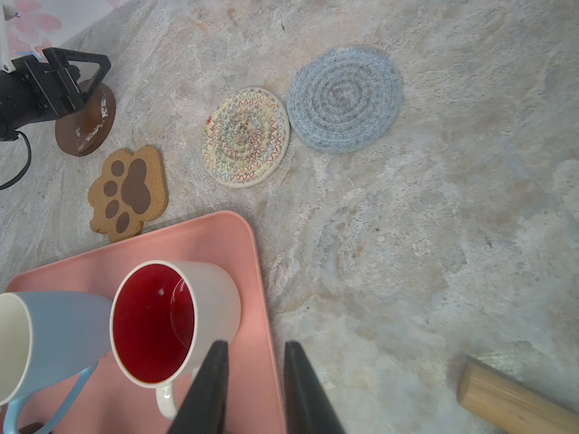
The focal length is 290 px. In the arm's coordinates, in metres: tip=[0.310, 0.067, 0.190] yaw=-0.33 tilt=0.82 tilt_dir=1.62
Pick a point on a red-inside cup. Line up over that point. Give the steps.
Red-inside cup: at (154, 319)
Going straight down, the gripper lands at: (337, 311)
Error right in the picture ≈ -0.165 m
Error up in the picture ≈ -0.010 m
Picture right, in the arm's axes = (cos(yaw), sin(yaw)) = (cos(-0.33), sin(-0.33)) = (0.946, -0.324)
Picture up, in the arm's axes = (-sin(yaw), cos(yaw)) = (0.324, 0.946)
Move = error right × picture right + error up × picture up = -0.165 × (0.946, -0.324) + (-0.010) × (0.324, 0.946) = (-0.159, 0.044) m
New position = tip + move = (0.310, 0.067) + (-0.159, 0.044) = (0.151, 0.111) m
Length of the move = √((-0.159)² + 0.044²) = 0.165 m
Lined up already (within 0.02 m)? 0.165 ≥ 0.02, so no
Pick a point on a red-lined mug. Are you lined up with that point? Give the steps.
Red-lined mug: at (177, 300)
Going straight down, the gripper lands at: (337, 311)
Error right in the picture ≈ -0.157 m
Error up in the picture ≈ 0.005 m
Picture right, in the arm's axes = (cos(yaw), sin(yaw)) = (cos(-0.33), sin(-0.33)) = (0.946, -0.324)
Picture up, in the arm's axes = (-sin(yaw), cos(yaw)) = (0.324, 0.946)
Move = error right × picture right + error up × picture up = -0.157 × (0.946, -0.324) + 0.005 × (0.324, 0.946) = (-0.147, 0.056) m
New position = tip + move = (0.310, 0.067) + (-0.147, 0.056) = (0.163, 0.123) m
Length of the move = √((-0.147)² + 0.056²) = 0.157 m
Lined up (within 0.02 m)? 0.157 ≥ 0.02, so no
